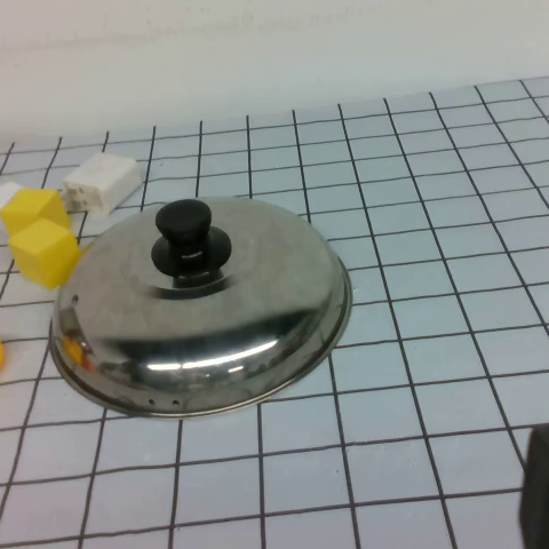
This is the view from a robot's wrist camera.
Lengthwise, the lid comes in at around 20cm.
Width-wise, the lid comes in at 14cm.
